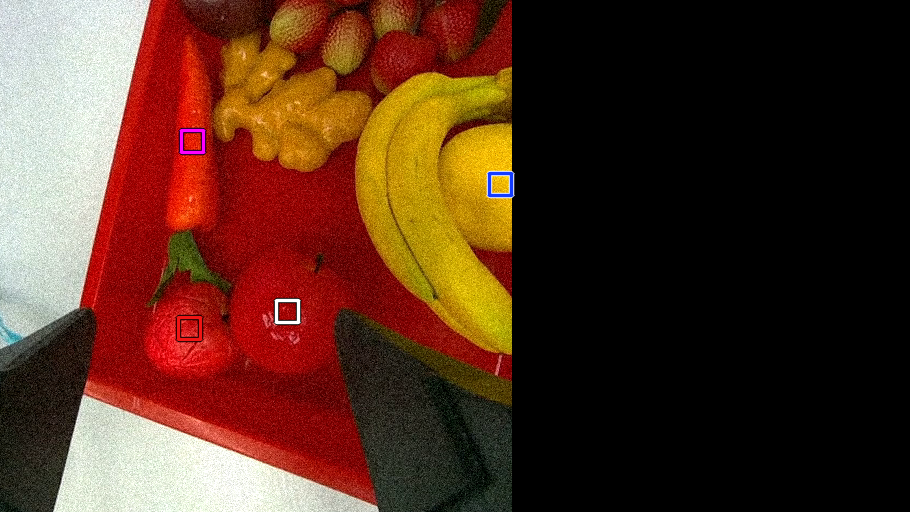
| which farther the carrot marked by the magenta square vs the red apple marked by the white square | carrot |
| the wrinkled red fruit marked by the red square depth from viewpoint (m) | 0.28 |
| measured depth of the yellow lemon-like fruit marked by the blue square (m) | 0.22 |
